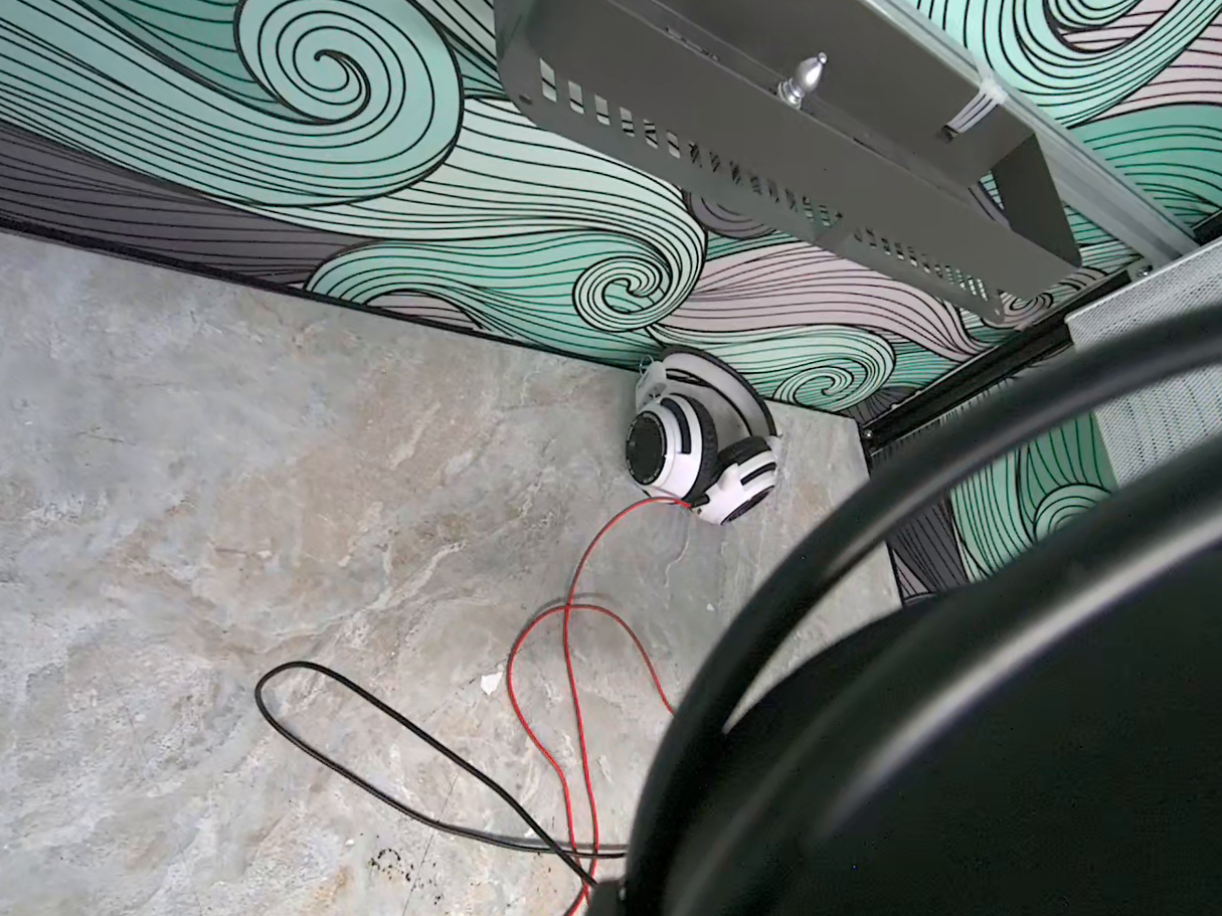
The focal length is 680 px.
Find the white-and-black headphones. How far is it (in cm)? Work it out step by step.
Position in the image: (701, 436)
Endpoints: (636, 405), (777, 469)
Size in the image = √((777 − 636)² + (469 − 405)²) = 155 px
Physical size ≈ 15.1 cm
Distance from the camera = focal length × physical size ÷ size in the image = 680 × 15.1 ÷ 155 = 66.2 cm
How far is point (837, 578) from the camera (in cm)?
7.9
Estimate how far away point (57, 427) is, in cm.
45.2
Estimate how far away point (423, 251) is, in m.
0.583
